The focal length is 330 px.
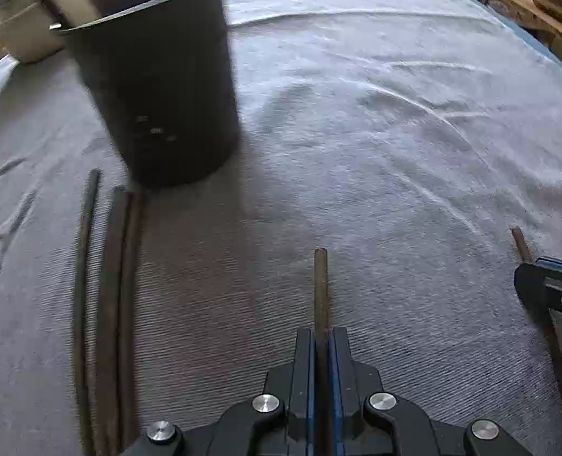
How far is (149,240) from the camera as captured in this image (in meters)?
0.159

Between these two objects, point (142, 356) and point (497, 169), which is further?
point (497, 169)

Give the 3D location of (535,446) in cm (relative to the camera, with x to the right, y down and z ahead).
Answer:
(11.7, 10.1, 9.5)

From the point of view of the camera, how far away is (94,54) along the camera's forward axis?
0.101m

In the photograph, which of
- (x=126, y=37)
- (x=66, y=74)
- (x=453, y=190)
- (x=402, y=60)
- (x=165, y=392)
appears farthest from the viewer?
(x=66, y=74)

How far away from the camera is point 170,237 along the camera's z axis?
160mm

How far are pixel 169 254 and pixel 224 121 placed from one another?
0.072 m

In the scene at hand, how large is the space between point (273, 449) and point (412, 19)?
0.389m

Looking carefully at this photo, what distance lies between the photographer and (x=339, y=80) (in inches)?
8.75

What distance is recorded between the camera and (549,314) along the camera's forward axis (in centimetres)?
12.8

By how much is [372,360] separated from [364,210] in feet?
0.244

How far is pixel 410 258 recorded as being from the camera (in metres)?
0.149

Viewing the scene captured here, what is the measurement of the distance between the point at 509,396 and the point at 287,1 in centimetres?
39.9

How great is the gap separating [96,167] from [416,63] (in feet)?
0.835

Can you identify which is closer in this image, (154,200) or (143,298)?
(143,298)

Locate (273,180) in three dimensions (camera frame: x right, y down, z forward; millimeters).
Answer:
(-4, -25, 175)

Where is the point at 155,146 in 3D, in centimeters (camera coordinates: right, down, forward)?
(-6.0, -3.9, 14.8)

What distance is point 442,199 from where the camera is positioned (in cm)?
16.6

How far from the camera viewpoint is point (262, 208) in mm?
166

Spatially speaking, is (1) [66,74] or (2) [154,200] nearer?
(2) [154,200]

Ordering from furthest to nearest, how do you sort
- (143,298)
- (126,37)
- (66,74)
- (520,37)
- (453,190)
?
(520,37) → (66,74) → (453,190) → (143,298) → (126,37)

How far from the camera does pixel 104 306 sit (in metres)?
0.141

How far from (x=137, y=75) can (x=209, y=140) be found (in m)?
0.056
